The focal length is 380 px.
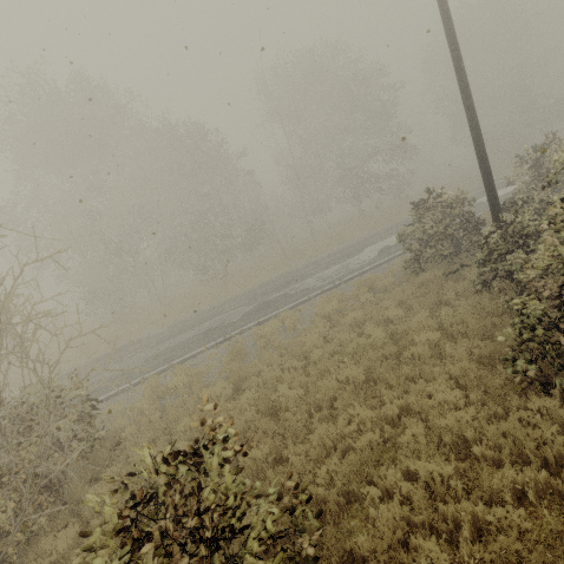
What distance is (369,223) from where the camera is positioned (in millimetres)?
30268

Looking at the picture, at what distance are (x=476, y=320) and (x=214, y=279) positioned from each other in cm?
2334

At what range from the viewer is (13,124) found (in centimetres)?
2430

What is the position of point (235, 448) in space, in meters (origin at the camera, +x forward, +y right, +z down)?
(4.68, -0.57, 1.98)

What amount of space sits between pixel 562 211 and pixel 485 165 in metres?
4.52

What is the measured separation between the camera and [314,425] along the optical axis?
810 centimetres

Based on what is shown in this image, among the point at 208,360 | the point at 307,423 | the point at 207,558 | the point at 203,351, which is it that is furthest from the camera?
the point at 203,351

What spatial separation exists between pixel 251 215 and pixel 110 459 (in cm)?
2646

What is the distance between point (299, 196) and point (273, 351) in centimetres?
2123

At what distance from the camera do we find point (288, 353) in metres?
11.4

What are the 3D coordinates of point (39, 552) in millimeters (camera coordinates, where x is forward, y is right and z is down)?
(7206, -4480, 4951)

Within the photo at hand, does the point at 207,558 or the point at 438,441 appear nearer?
the point at 207,558

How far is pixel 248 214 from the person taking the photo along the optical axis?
106ft

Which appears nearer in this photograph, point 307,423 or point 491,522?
point 491,522

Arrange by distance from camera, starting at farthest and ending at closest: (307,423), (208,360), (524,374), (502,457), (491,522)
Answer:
(208,360) > (307,423) > (524,374) > (502,457) > (491,522)

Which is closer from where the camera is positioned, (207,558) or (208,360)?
(207,558)

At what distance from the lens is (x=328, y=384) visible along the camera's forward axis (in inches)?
344

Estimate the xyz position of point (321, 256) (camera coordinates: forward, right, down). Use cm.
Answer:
(2484, 254, -174)

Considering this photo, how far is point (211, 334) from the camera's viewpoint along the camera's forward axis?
1636 centimetres

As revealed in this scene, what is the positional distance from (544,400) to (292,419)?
4508mm

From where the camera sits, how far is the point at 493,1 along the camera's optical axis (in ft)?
112
